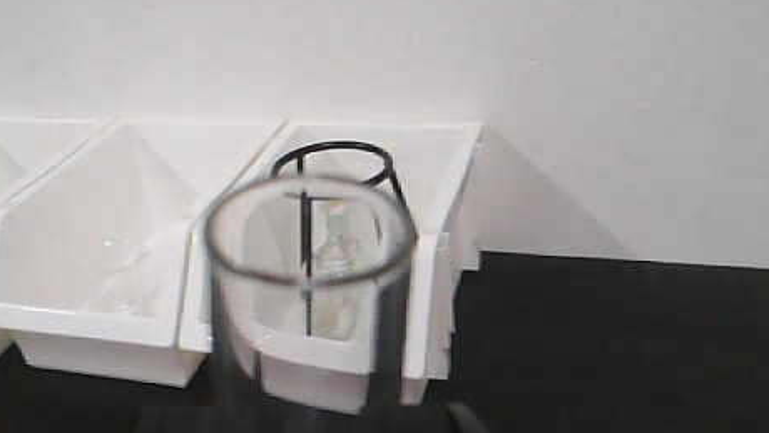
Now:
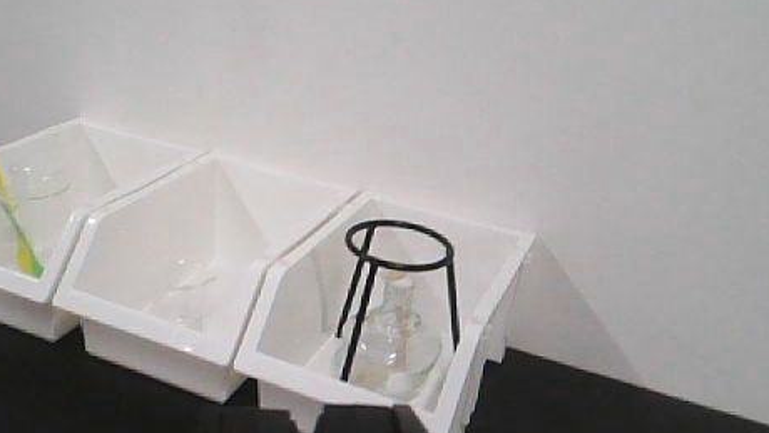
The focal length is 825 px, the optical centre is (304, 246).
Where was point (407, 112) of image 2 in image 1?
[313, 23]
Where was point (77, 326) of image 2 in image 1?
[12, 340]
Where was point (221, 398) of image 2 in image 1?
[181, 382]
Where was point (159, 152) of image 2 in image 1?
[65, 132]
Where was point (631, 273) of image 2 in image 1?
[592, 140]
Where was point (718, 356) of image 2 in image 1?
[704, 208]
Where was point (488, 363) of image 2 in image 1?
[465, 274]
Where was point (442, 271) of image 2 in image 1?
[385, 185]
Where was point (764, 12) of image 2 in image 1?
out of view
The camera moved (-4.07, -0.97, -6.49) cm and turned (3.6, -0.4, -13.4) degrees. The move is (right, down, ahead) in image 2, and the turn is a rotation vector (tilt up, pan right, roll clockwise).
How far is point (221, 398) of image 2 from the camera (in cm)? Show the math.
Same point in image 1: (181, 382)
Lens distortion: small
With the camera's turn undone = (181, 382) rotated by (-3.6, 0.4, 13.4) degrees = (151, 403)
Shift in x = 151 - 221 = -70 px
Pixels from centre = 151 - 304 = -153 px
Depth = (focal length · move right - pixels from centre · move ahead) / shift = (825 · (-4.07) - (-153) · (-6.49)) / (-70) = (-3357.75 - 992.97) / (-70) = -4350.72 / (-70) = 62.2 cm
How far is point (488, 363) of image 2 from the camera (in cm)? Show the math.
Same point in image 1: (465, 274)
Lens distortion: small
With the camera's turn undone = (465, 274) rotated by (-3.6, 0.4, 13.4) degrees = (455, 363)
Shift in x = 455 - 488 = -33 px
Pixels from centre = 455 - 304 = 151 px
Depth = (focal length · move right - pixels from centre · move ahead) / shift = (825 · (-4.07) - 151 · (-6.49)) / (-33) = (-3357.75 - (-979.99)) / (-33) = -2377.76 / (-33) = 72.1 cm
